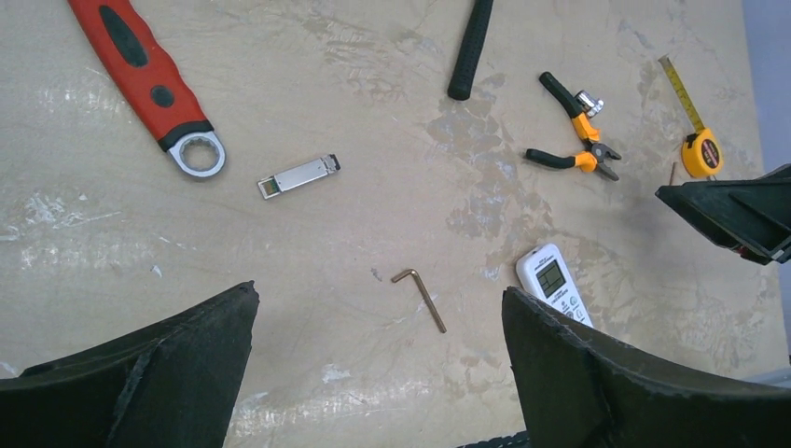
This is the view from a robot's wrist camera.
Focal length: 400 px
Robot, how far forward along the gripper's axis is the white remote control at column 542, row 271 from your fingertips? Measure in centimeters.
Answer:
13.0
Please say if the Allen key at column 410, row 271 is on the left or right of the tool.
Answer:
right
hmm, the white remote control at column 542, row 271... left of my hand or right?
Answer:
right
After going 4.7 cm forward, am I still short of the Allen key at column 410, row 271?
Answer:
yep
